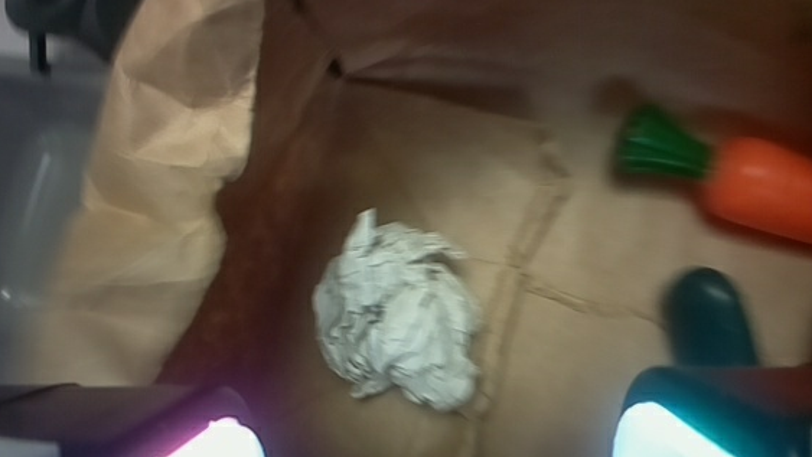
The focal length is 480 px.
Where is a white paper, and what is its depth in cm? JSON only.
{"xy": [395, 316], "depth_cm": 14.0}
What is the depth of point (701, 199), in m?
0.167
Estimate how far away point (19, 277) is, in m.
0.294
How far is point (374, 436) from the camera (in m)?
0.166
